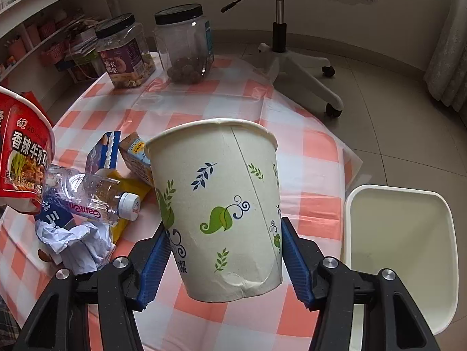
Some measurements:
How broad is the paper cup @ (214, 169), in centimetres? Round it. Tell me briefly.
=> The breadth of the paper cup @ (214, 169) is about 6 cm.
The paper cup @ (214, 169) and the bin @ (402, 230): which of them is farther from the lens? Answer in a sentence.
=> Of the paper cup @ (214, 169) and the bin @ (402, 230), the one farther from the camera is the bin.
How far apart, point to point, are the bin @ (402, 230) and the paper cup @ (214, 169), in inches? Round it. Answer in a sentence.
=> The distance from the bin @ (402, 230) to the paper cup @ (214, 169) is 15 in.
